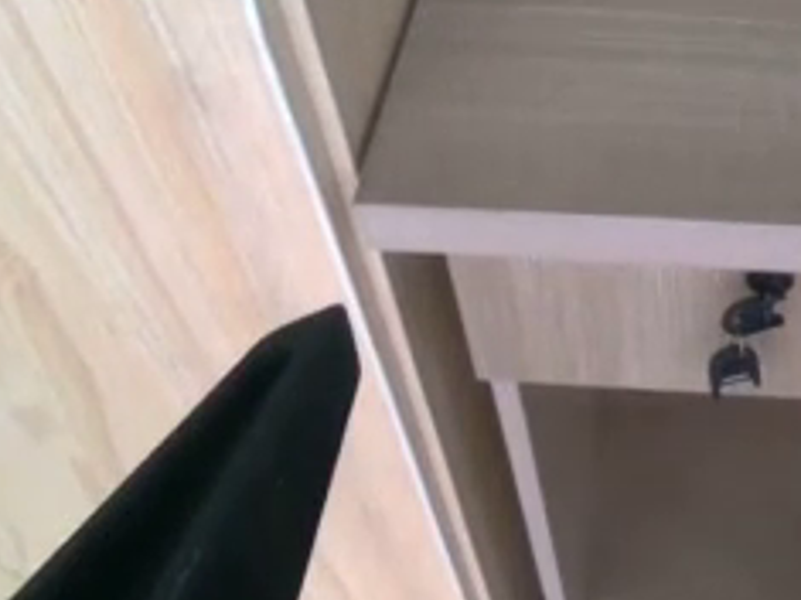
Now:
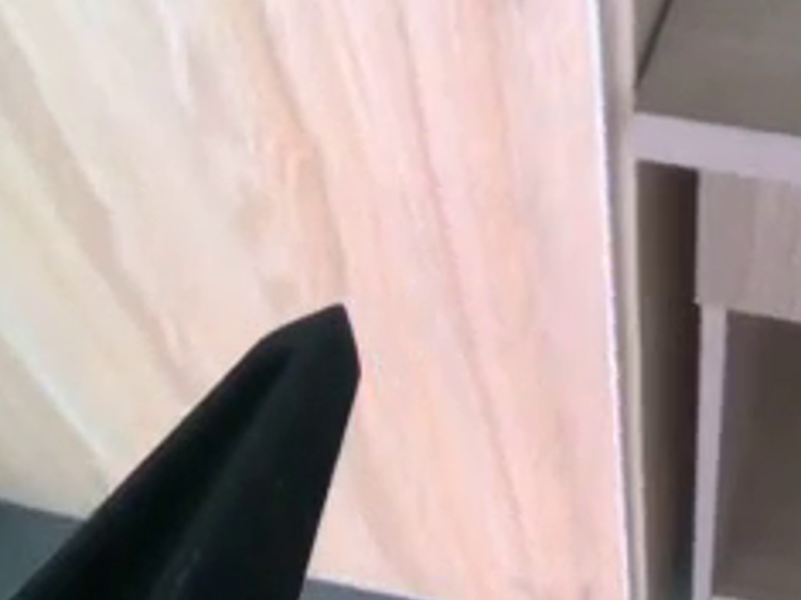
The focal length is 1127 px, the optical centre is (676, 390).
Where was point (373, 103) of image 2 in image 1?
[74, 221]
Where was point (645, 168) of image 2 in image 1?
[391, 258]
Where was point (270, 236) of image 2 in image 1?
[5, 363]
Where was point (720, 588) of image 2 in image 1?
out of view
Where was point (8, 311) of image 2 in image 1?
out of view
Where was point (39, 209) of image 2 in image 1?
out of view
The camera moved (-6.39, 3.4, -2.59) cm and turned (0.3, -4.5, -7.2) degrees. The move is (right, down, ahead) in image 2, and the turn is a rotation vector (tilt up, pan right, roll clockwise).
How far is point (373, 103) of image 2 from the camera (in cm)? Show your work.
Match in image 1: (74, 221)
Lens distortion: small
Corrected for the turn = (74, 221) rotated by (-0.3, 4.5, 7.2) degrees = (208, 167)
Disparity in x = 208 - 373 = -165 px
Pixels from centre = 208 - 676 = -468 px
Depth = (focal length · move right - pixels from centre · move ahead) / disparity = (1127 · (-6.39) - (-468) · (-2.59)) / (-165) = (-7201.53 - 1212.12) / (-165) = -8413.65 / (-165) = 51.0 cm
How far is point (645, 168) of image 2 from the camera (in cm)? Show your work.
Match in image 1: (391, 258)
Lens distortion: small
Corrected for the turn = (391, 258) rotated by (-0.3, 4.5, 7.2) degrees = (501, 237)
Disparity in x = 501 - 645 = -144 px
Pixels from centre = 501 - 676 = -175 px
Depth = (focal length · move right - pixels from centre · move ahead) / disparity = (1127 · (-6.39) - (-175) · (-2.59)) / (-144) = (-7201.53 - 453.25) / (-144) = -7654.78 / (-144) = 53.2 cm
